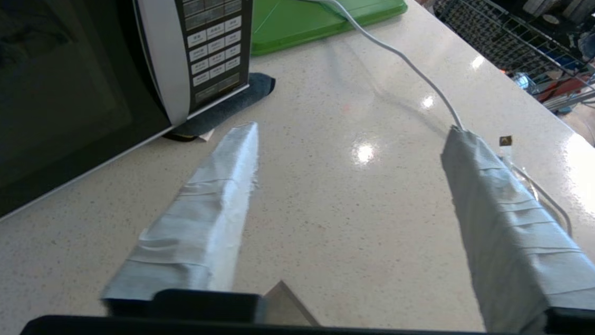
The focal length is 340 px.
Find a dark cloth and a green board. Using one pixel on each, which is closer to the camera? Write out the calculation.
Dark cloth: at (203, 123), depth: about 46.1 cm
Green board: at (292, 21), depth: about 60.0 cm
Depths: 46.1 < 60.0
Closer to the camera: dark cloth
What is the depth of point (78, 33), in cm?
25.9
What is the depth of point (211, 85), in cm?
41.5
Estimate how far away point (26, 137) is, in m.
0.283
